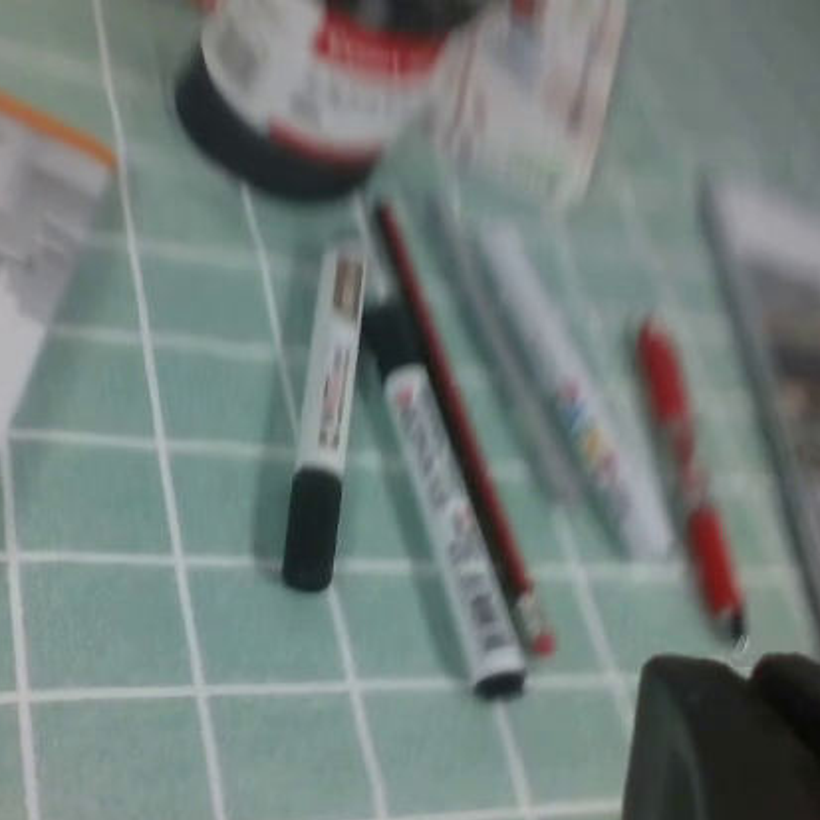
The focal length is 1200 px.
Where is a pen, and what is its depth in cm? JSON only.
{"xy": [320, 408], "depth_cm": 39.1}
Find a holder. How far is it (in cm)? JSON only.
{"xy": [304, 82], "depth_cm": 41.1}
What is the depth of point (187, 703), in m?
0.324
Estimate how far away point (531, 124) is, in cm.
53.2
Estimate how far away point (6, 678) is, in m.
0.307
